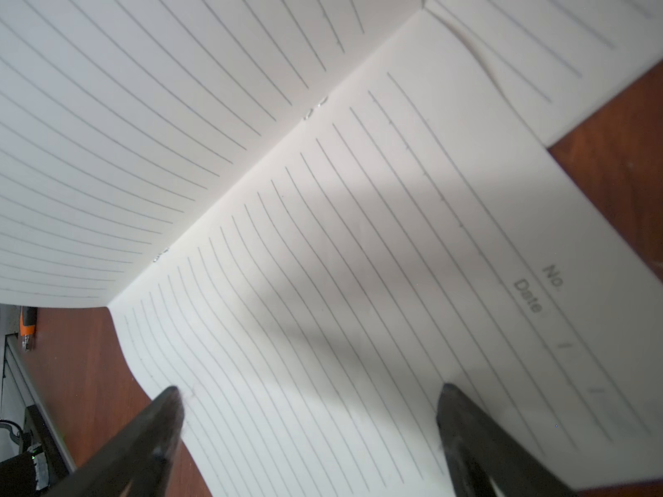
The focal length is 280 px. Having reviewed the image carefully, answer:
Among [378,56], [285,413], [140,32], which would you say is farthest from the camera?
[285,413]

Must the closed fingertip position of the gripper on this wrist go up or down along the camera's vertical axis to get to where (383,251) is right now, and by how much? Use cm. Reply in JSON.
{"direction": "up", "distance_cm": 4.8}

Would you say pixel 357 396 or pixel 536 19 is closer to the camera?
pixel 536 19

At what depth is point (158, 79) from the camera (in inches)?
3.51

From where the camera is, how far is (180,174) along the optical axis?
122 mm

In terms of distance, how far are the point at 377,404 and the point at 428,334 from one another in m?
0.034

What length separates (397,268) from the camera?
0.106 metres

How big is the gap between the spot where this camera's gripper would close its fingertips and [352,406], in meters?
0.027

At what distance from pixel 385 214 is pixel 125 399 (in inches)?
10.27

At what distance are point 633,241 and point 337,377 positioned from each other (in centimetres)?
10.1

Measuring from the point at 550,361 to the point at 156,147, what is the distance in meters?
0.152

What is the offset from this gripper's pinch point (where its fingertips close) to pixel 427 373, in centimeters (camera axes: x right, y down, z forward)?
(3.9, -0.8, 0.6)

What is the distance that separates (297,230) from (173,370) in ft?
0.399

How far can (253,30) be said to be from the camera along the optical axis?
87 mm

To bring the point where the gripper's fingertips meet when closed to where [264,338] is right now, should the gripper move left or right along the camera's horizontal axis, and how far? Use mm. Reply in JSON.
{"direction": "left", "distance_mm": 28}

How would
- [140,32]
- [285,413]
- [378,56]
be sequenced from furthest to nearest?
[285,413], [378,56], [140,32]

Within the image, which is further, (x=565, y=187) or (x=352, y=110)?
(x=352, y=110)

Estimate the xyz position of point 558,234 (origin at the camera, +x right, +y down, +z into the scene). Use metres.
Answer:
(0.064, -0.004, 0.083)

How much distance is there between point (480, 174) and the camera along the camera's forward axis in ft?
0.301

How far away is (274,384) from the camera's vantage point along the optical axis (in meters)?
0.134

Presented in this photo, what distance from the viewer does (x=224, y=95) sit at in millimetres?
100

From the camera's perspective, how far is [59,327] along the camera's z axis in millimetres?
318

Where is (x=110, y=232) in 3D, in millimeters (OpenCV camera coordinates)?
(-110, -8, 132)

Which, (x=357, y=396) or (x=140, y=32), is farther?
(x=357, y=396)

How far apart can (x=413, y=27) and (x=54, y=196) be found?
0.498 ft

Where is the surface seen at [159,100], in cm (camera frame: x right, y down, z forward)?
(-6.1, -4.9, 9.4)

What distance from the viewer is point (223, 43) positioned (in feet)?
0.289
